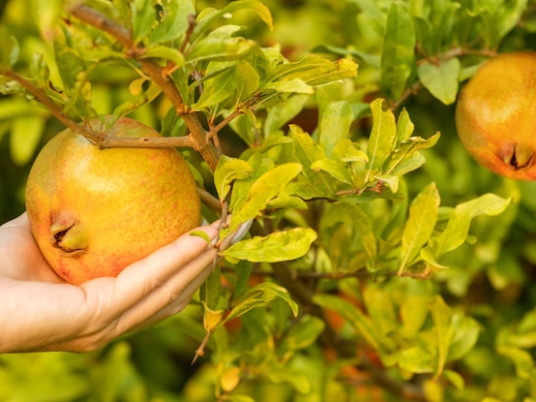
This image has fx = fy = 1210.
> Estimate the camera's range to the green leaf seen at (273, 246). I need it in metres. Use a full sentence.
The camera sees the green leaf seen at (273, 246) at a depth of 0.65 m.
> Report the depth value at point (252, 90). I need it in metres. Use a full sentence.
The distance between the lens and point (252, 90) is 0.65 m.
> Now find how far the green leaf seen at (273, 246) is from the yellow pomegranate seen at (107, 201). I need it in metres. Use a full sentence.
As the crow flies, the yellow pomegranate seen at (107, 201) to the green leaf seen at (273, 246) is 0.09 m.
